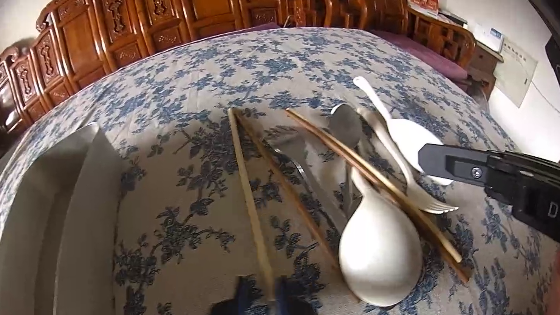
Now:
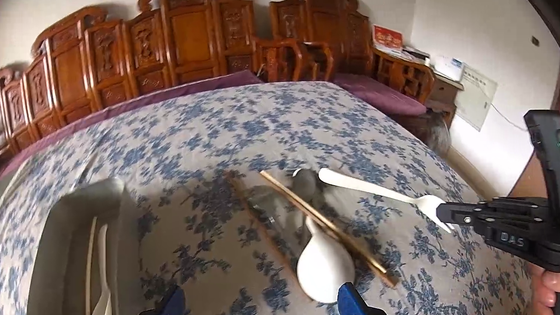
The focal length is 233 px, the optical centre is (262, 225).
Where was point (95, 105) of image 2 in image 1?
[108, 67]
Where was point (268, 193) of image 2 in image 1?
[296, 135]
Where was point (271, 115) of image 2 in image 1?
[300, 54]
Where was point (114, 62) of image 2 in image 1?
[126, 23]
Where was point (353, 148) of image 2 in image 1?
[402, 93]
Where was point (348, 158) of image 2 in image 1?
[398, 103]
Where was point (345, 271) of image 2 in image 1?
[411, 256]
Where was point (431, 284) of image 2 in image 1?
[504, 282]
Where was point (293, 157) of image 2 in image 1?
[328, 95]
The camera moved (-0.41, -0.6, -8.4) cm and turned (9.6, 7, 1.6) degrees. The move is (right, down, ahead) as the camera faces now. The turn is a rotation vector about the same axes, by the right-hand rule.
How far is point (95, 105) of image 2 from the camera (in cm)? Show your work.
Match in image 1: (108, 67)
Lens distortion: too large to triangulate
Depth by eye ≈ 89.6 cm
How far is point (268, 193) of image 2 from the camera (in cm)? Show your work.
Match in image 1: (296, 135)
Lens distortion: too large to triangulate
Depth by eye ≈ 29.2 cm
